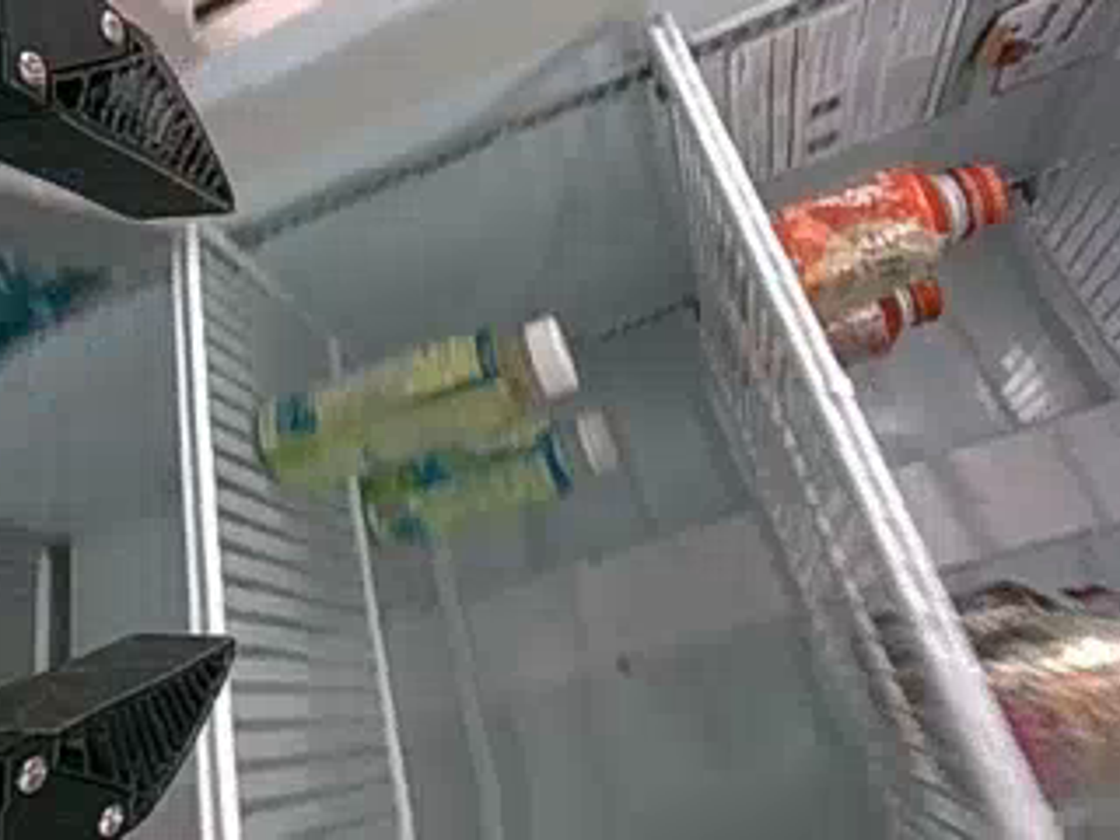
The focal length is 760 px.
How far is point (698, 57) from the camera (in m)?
0.427
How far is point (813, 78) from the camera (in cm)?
46.3
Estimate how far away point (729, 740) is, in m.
0.583
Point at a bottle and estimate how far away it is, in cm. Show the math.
Pixel: (442, 397)
Edges: (259, 449), (572, 358)
Apparent size = √((572 - 259)² + (449 - 358)²) = 326 px
Physical size ≈ 17.8 cm
Distance = focal length · physical size / apparent size = 760 · 17.8 / 326 = 41.5 cm
